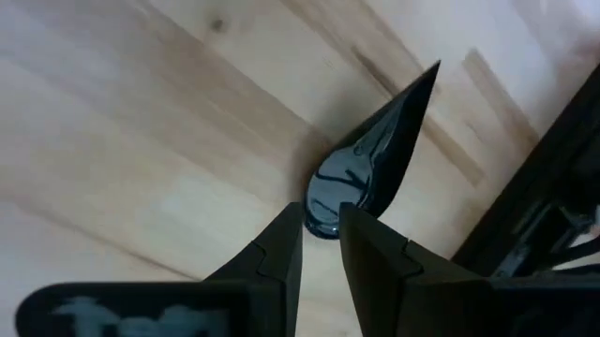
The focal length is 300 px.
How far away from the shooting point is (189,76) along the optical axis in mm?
123

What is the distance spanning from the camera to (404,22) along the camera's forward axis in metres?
0.146

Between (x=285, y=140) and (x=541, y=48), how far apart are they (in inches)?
6.53

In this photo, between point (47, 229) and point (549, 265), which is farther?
point (549, 265)

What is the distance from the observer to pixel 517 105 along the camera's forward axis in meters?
0.189

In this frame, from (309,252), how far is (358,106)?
8.3 cm

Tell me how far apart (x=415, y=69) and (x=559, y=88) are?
116 millimetres

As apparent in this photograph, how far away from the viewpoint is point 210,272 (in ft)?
0.507

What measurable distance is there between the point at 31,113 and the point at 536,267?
302mm

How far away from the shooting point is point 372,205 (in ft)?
0.542

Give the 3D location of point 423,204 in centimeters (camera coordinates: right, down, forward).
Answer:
(7.7, 2.3, 18.9)

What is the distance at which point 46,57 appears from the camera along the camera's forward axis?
0.106 meters

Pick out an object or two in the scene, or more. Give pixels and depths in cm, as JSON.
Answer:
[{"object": "glossy teardrop plate", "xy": [375, 164], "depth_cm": 15.4}]

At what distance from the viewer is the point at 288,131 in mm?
144

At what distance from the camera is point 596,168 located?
0.172 m

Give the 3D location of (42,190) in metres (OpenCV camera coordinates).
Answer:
(-0.100, 0.009, 0.118)

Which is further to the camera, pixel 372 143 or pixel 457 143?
pixel 457 143

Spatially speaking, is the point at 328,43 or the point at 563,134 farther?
the point at 563,134
